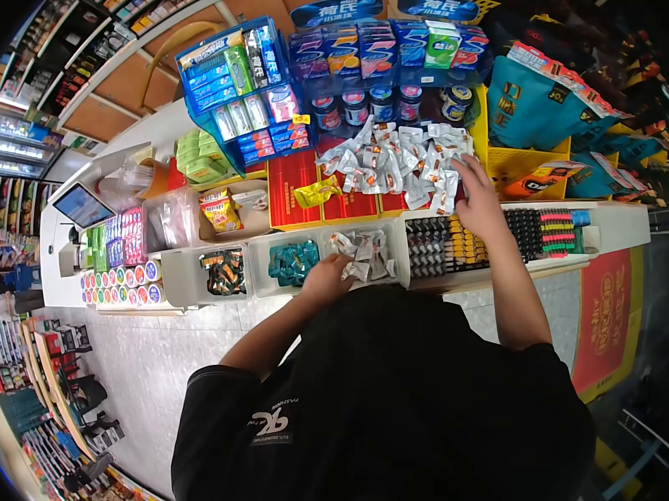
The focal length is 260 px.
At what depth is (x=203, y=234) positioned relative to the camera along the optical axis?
0.567 m

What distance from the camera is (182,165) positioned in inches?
17.07

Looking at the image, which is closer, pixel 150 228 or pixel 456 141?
pixel 456 141

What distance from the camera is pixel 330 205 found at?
49.1 cm

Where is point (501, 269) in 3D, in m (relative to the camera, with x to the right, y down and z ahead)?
(0.258, 0.027, 0.335)

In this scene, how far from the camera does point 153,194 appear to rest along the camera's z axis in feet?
1.649

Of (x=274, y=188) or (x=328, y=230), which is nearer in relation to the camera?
(x=274, y=188)

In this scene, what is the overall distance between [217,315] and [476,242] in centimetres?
150.8

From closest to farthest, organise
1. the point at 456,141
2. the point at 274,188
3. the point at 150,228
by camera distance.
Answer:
1. the point at 456,141
2. the point at 274,188
3. the point at 150,228

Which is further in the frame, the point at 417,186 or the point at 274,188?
the point at 274,188

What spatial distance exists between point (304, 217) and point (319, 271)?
0.357 feet

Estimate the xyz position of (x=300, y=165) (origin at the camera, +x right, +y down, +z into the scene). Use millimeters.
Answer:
(-69, -173, 500)

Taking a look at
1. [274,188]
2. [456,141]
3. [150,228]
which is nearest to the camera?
[456,141]

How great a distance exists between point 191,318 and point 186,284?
1.056m

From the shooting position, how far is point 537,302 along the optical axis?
0.984ft

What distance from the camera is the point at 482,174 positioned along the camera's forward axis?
37.7 centimetres

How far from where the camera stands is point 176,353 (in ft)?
4.835

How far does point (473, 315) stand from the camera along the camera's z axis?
128.3cm

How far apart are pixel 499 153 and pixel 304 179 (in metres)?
0.406

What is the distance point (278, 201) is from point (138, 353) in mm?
2079

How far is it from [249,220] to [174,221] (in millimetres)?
195

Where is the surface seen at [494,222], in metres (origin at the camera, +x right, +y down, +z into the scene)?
(0.257, -0.047, 0.354)

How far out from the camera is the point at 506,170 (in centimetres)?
50.2
